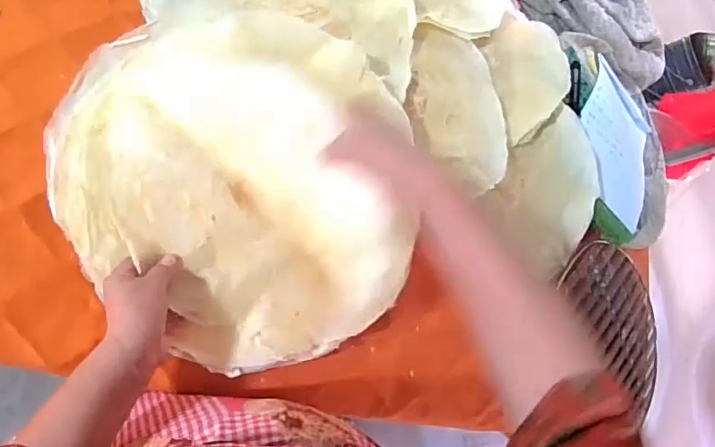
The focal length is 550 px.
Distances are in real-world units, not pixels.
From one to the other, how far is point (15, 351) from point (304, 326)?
1.003ft

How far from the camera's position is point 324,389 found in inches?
23.78

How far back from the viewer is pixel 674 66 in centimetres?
220.6

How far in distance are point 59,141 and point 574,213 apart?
2.510 ft

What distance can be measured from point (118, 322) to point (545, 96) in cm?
78.4

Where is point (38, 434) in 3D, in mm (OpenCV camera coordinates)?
(-228, 151, 329)

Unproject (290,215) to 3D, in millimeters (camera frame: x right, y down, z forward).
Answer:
(-67, -8, 554)

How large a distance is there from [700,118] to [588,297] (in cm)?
140.6

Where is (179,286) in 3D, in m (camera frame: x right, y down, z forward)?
(-0.173, 0.060, 0.515)

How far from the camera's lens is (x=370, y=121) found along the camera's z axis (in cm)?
48.2

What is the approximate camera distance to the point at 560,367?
40.2 cm

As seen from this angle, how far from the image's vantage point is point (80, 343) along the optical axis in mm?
487

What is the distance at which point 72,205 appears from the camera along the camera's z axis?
1.589ft

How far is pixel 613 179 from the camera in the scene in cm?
102.0

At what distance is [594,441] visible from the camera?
1.001 feet

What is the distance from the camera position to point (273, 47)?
62.0cm
